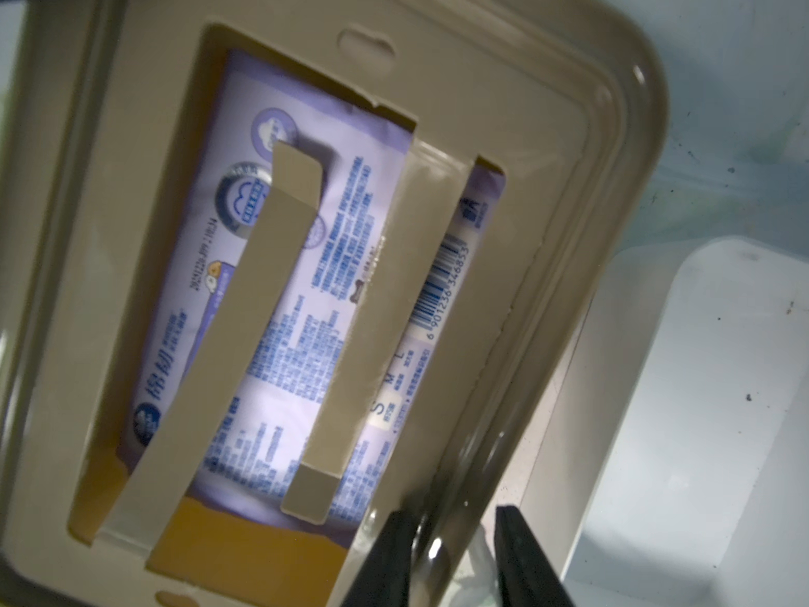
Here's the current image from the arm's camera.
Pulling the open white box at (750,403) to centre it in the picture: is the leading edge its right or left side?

Left

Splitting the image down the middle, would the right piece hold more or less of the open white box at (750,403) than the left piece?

More

